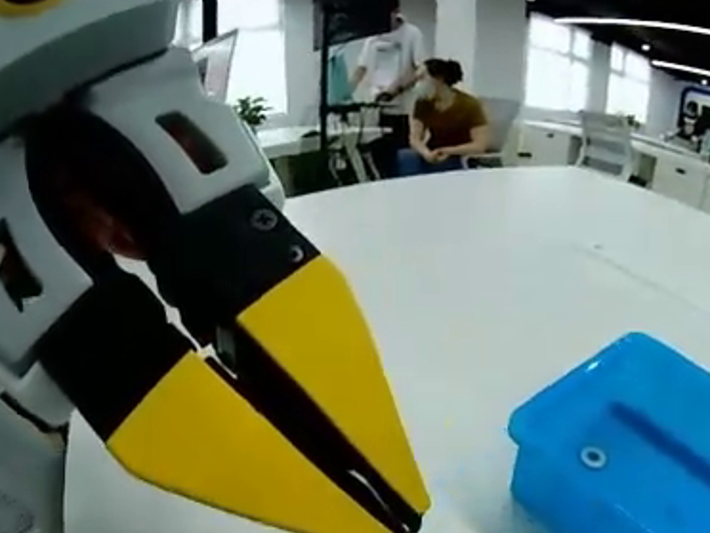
Along the viewing axis, pixel (367, 48) lies beyond the blue container @ (684, 503) by 7.7 ft.
In camera coordinates, the washer @ (596, 457) has a depth of 0.6 ft.
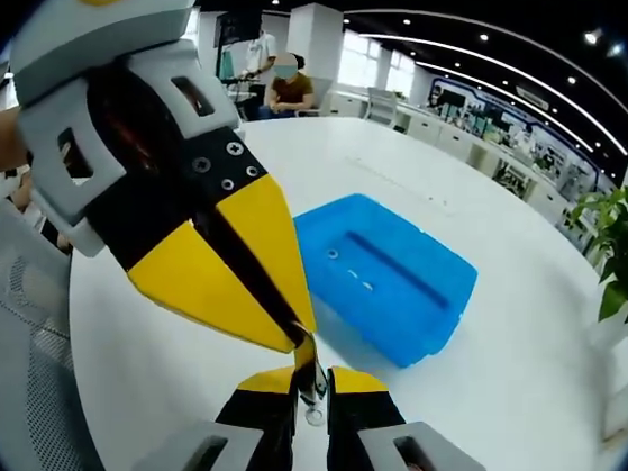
Along the viewing axis, the blue container @ (398, 281) lies beyond pixel (437, 382) by 0.3 ft.
In camera coordinates, pixel (354, 52) has a depth of 12.1 ft.
